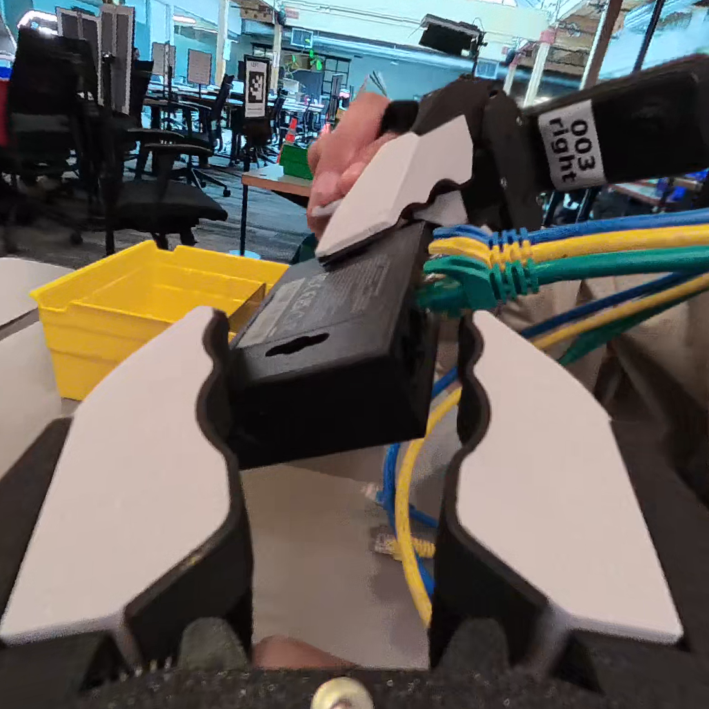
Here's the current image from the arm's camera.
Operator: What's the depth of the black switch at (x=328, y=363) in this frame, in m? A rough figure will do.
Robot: 0.11 meters
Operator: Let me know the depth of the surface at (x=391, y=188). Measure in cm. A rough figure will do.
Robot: 18 centimeters
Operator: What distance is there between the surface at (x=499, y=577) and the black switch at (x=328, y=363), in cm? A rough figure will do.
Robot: 5 centimeters
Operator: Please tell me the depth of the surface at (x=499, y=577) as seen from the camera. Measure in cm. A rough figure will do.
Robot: 7 centimeters
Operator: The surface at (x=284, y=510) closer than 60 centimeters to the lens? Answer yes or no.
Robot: yes
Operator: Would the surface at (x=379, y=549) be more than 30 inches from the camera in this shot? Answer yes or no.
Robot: no
